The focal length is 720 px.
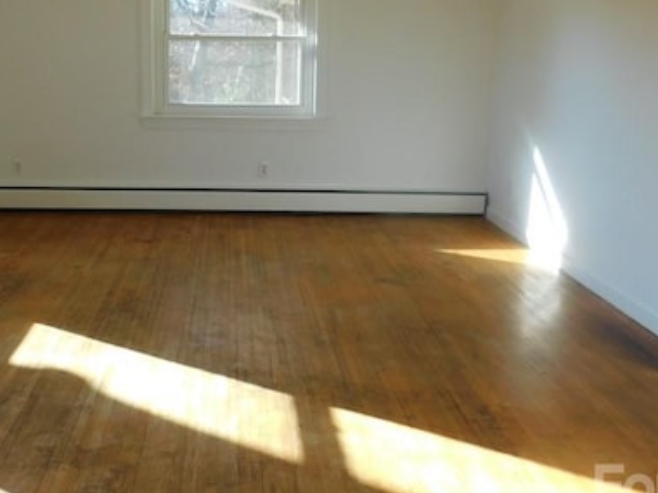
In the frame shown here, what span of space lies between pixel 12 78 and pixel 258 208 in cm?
223

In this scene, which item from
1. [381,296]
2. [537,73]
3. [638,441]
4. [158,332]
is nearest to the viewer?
[638,441]

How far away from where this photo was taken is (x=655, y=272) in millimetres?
3791

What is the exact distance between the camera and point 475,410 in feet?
9.56

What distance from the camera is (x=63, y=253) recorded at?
4.66 meters

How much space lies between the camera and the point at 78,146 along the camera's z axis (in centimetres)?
567

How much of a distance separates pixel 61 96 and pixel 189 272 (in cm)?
222

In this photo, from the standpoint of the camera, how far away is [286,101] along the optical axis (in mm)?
5846

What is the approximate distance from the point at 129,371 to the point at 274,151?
315 cm

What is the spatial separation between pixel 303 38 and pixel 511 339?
10.3 feet

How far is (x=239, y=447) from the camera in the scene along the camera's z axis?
2.56 metres

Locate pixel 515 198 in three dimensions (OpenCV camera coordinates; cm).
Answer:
(138, -37, 554)

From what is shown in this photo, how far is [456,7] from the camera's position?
576 centimetres

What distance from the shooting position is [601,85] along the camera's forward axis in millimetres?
4234

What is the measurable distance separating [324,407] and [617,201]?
2.18 metres

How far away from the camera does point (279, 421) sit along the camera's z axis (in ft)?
9.01

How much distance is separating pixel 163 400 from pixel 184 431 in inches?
9.9

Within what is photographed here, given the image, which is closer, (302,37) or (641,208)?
(641,208)

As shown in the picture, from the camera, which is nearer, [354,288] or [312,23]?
[354,288]

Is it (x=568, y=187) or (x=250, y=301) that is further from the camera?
(x=568, y=187)

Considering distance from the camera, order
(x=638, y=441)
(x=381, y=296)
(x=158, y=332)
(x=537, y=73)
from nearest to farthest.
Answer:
1. (x=638, y=441)
2. (x=158, y=332)
3. (x=381, y=296)
4. (x=537, y=73)

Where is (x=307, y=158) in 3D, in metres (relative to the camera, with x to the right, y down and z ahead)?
(-0.18, -0.73, 5.94)

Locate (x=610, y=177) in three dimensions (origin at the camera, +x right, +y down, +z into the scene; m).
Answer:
(1.55, -0.39, 4.16)
